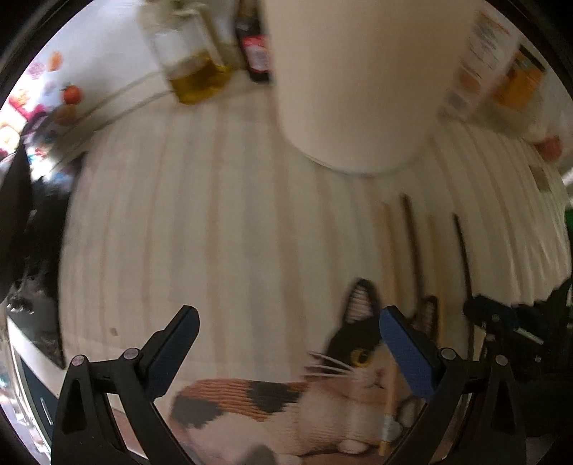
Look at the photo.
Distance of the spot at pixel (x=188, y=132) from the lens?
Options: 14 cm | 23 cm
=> 23 cm
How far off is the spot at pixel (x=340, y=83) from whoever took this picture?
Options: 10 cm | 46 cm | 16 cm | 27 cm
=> 10 cm
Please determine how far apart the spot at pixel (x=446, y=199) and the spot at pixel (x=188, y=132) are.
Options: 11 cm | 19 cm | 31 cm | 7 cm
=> 31 cm
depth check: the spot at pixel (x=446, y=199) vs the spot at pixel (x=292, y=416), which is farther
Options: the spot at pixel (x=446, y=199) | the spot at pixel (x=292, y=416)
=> the spot at pixel (x=446, y=199)
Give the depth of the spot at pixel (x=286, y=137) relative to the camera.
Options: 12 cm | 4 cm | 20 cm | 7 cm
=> 20 cm
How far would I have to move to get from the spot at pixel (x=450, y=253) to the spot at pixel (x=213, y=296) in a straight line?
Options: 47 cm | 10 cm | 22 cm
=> 22 cm
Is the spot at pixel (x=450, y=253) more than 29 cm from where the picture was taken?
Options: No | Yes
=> No
